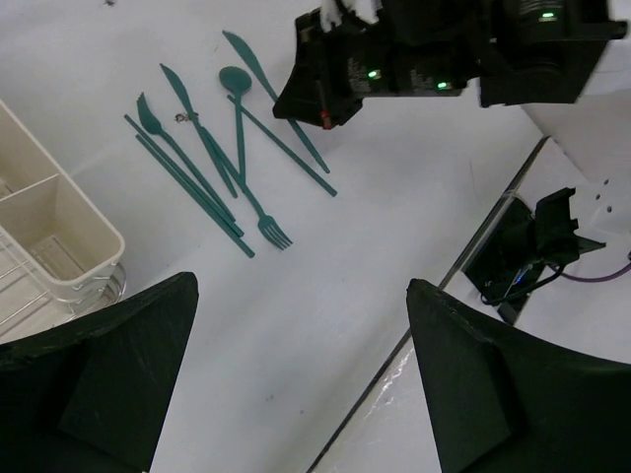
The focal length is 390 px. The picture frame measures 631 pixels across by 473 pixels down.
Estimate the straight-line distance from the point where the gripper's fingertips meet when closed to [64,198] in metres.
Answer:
0.19

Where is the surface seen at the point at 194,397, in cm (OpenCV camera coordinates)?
(-12.1, 15.8, 38.6)

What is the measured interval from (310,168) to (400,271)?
0.18m

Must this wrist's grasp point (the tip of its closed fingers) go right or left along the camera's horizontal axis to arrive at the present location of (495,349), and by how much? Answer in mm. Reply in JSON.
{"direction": "right", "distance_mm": 43}

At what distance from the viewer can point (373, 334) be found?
486 millimetres

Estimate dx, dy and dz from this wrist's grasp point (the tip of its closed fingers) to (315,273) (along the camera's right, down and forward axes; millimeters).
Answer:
(7, 25, 328)

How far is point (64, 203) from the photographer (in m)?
0.25

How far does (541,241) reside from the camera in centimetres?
52.1

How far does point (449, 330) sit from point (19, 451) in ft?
0.31

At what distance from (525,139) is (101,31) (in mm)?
707

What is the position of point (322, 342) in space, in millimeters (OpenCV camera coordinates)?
(9, 121, 457)

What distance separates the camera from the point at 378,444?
444 millimetres

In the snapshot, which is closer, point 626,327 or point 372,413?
point 372,413

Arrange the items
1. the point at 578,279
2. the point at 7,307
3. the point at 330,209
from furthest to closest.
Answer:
1. the point at 578,279
2. the point at 330,209
3. the point at 7,307

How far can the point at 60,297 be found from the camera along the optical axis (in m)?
0.24

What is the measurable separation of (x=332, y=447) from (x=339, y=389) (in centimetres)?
6.1

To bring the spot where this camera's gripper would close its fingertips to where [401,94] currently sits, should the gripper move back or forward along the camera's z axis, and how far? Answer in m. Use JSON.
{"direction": "forward", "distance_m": 0.178}

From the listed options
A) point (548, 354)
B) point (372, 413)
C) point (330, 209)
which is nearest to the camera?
point (548, 354)

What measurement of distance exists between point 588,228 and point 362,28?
1.197 ft

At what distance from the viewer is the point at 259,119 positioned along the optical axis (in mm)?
503

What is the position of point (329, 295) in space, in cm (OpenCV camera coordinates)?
(1.7, 6.8, 47.7)

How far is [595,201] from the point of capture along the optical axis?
45.6 centimetres

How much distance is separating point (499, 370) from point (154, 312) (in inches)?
3.58

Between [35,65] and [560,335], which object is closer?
[35,65]

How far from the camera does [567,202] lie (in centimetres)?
49.3

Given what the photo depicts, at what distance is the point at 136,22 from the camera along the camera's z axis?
46.9cm
